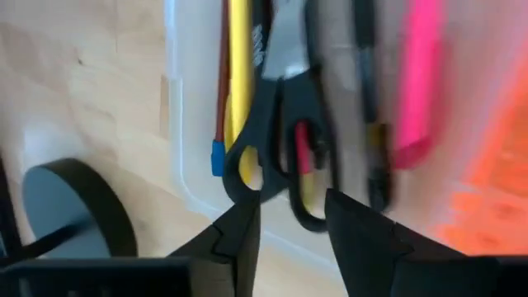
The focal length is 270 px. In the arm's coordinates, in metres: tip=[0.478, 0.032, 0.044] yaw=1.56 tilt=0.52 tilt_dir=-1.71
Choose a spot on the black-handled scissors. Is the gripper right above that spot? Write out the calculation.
Black-handled scissors: pixel (284, 124)
Where the gripper would land: (308, 181)
Gap right in the picture ≈ -0.011 m
Gap up in the picture ≈ 0.027 m
Picture right, in the arm's axes = (cos(yaw), sin(yaw)) = (cos(1.56), sin(1.56)) = (0.011, 1.000)
Picture up, in the arm's axes = (-sin(yaw), cos(yaw)) = (-1.000, 0.011)
Move = gap right · picture right + gap up · picture up = -0.011 · (0.011, 1.000) + 0.027 · (-1.000, 0.011) = (-0.027, -0.011) m
New position = tip + move = (0.478, 0.032) + (-0.027, -0.011) = (0.451, 0.021) m
Distance to move = √((-0.027)² + (-0.011)²) = 0.029 m
Lined up (within 0.02 m)? 0.029 ≥ 0.02, so no
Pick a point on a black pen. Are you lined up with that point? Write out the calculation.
Black pen: pixel (368, 97)
Where the gripper would land: (308, 181)
Gap right in the picture ≈ 0.022 m
Gap up in the picture ≈ 0.039 m
Picture right, in the arm's axes = (cos(yaw), sin(yaw)) = (cos(1.56), sin(1.56)) = (0.011, 1.000)
Picture up, in the arm's axes = (-sin(yaw), cos(yaw)) = (-1.000, 0.011)
Move = gap right · picture right + gap up · picture up = 0.022 · (0.011, 1.000) + 0.039 · (-1.000, 0.011) = (-0.039, 0.022) m
New position = tip + move = (0.478, 0.032) + (-0.039, 0.022) = (0.439, 0.054) m
Distance to move = √((-0.039)² + 0.022²) = 0.045 m
Lined up (within 0.02 m)? 0.045 ≥ 0.02, so no
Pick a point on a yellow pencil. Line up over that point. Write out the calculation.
Yellow pencil: pixel (239, 67)
Where the gripper would land: (308, 181)
Gap right in the picture ≈ -0.040 m
Gap up in the picture ≈ 0.053 m
Picture right, in the arm's axes = (cos(yaw), sin(yaw)) = (cos(1.56), sin(1.56)) = (0.011, 1.000)
Picture up, in the arm's axes = (-sin(yaw), cos(yaw)) = (-1.000, 0.011)
Move = gap right · picture right + gap up · picture up = -0.040 · (0.011, 1.000) + 0.053 · (-1.000, 0.011) = (-0.053, -0.039) m
New position = tip + move = (0.478, 0.032) + (-0.053, -0.039) = (0.425, -0.007) m
Distance to move = √((-0.053)² + (-0.039)²) = 0.066 m
Already lined up (within 0.02 m)? 0.066 ≥ 0.02, so no
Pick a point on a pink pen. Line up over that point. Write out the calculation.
Pink pen: pixel (421, 74)
Where the gripper would land: (308, 181)
Gap right in the picture ≈ 0.040 m
Gap up in the picture ≈ 0.049 m
Picture right, in the arm's axes = (cos(yaw), sin(yaw)) = (cos(1.56), sin(1.56)) = (0.011, 1.000)
Picture up, in the arm's axes = (-sin(yaw), cos(yaw)) = (-1.000, 0.011)
Move = gap right · picture right + gap up · picture up = 0.040 · (0.011, 1.000) + 0.049 · (-1.000, 0.011) = (-0.049, 0.041) m
New position = tip + move = (0.478, 0.032) + (-0.049, 0.041) = (0.429, 0.073) m
Distance to move = √((-0.049)² + 0.041²) = 0.064 m
Already lined up (within 0.02 m)? 0.064 ≥ 0.02, so no
